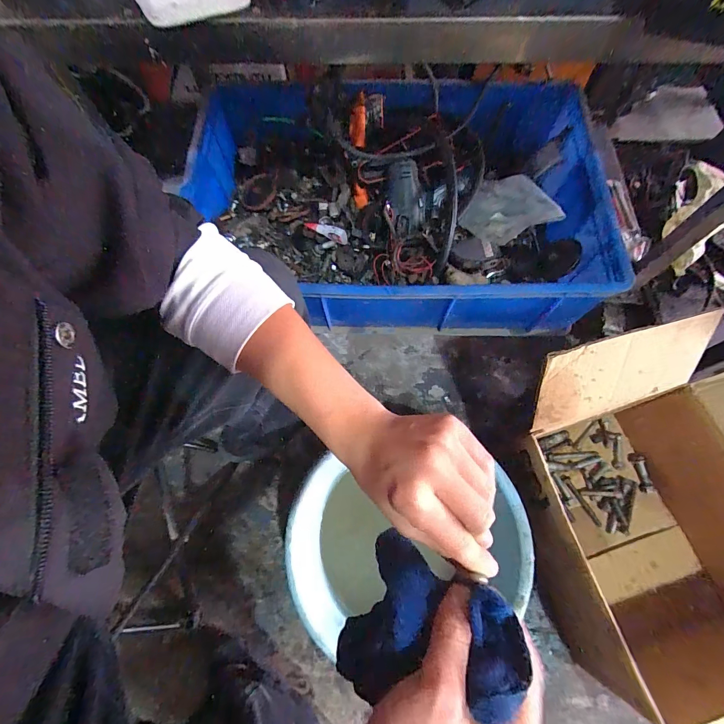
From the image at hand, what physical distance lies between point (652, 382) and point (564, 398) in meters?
0.158

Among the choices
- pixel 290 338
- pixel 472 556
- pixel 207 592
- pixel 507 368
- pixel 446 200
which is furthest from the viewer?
pixel 507 368

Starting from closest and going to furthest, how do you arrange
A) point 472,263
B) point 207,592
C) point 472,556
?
point 472,556
point 472,263
point 207,592

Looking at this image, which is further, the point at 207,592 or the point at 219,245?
the point at 207,592

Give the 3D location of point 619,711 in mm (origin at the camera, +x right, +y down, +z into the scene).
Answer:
(439, 596, 608)

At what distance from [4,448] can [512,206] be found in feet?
2.215

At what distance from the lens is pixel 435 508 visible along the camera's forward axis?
21.5 cm

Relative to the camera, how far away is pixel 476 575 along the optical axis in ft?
0.760

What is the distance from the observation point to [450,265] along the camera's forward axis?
1.851ft

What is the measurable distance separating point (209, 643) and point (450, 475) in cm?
70.5

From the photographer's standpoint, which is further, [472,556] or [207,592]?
[207,592]

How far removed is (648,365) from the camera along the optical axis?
0.551 meters

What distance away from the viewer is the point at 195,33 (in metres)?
0.336

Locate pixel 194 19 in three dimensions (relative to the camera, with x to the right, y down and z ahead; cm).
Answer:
(-15.5, -31.7, 33.0)

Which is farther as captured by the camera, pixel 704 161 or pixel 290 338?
pixel 704 161

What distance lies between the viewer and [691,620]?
0.634 m

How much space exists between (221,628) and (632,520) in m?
0.828

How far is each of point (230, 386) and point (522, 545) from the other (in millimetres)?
508

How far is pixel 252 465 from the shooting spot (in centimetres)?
76.1

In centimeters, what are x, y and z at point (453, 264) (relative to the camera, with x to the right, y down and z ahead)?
(14.5, -15.5, 56.5)

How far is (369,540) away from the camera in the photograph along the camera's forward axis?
2.432 feet

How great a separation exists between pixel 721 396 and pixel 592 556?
370mm

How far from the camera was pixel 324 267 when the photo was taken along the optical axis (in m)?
0.687
